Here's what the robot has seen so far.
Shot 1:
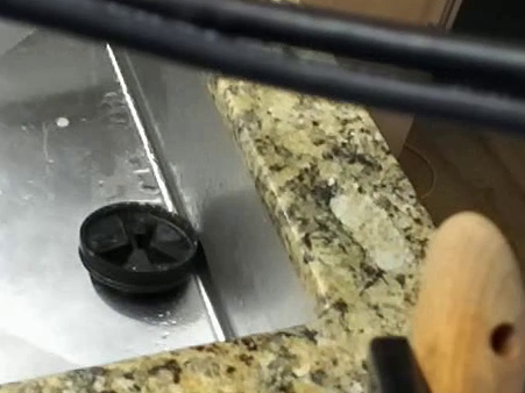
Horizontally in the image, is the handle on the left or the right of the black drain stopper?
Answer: right
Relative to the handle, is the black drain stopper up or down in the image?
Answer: up
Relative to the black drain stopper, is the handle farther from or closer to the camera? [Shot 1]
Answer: closer
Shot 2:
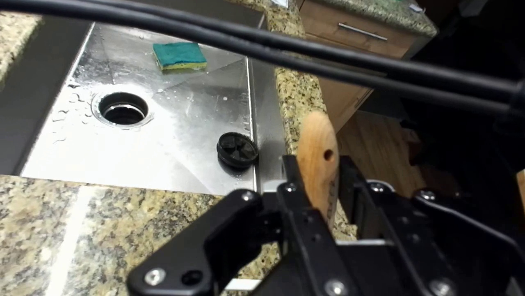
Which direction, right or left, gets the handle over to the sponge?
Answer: left
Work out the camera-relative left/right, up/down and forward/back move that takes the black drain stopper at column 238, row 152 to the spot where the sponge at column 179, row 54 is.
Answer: left by 14.9cm, then up by 23.0cm, then forward by 11.3cm
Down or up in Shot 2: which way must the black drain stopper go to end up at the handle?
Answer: up
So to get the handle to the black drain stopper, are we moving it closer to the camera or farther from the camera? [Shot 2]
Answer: closer
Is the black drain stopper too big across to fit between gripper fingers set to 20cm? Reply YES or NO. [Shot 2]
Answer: NO
